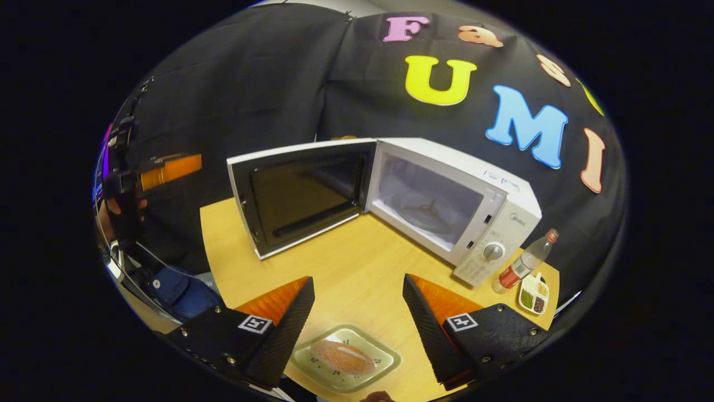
Work out how far point (367,129) is from the camera's viewpoint.
approx. 86.7 cm
Need the farther of point (342,200) and the white microwave at (491,212) from the camera.
point (342,200)
Is the camera closer to the wooden table at (357,252) than to point (266,123)? Return a boolean.
true
